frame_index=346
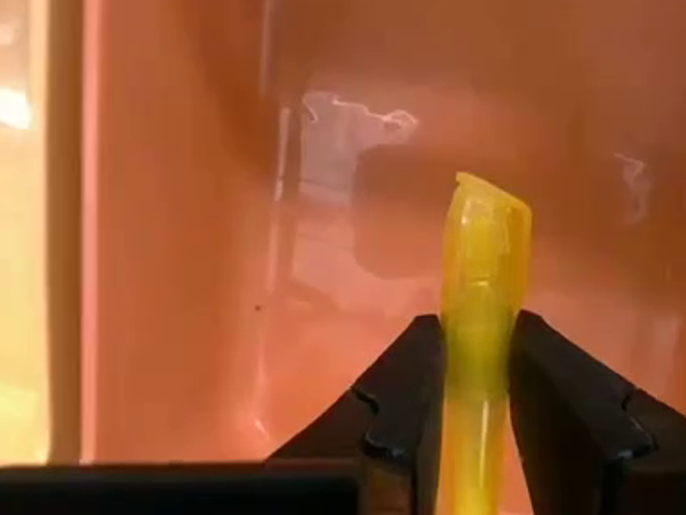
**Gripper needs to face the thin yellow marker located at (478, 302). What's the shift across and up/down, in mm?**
right: 0 millimetres / up: 9 millimetres

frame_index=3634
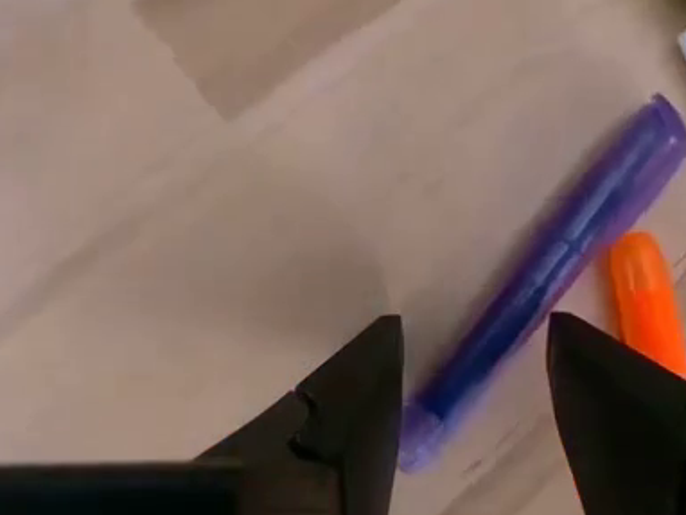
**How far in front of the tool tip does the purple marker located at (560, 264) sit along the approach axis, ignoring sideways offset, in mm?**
9 millimetres

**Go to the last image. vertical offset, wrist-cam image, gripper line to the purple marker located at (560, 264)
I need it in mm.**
up: 11 millimetres

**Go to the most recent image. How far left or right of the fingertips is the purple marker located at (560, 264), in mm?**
right: 17 millimetres

